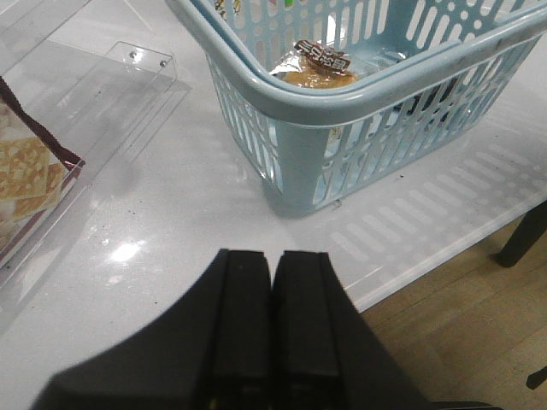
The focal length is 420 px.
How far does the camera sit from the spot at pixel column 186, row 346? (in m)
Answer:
0.072 metres
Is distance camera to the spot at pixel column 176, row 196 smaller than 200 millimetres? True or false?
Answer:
false
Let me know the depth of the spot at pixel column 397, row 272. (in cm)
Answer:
38.2 centimetres
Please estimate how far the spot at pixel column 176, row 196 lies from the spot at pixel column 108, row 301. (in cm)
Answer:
11.8 centimetres
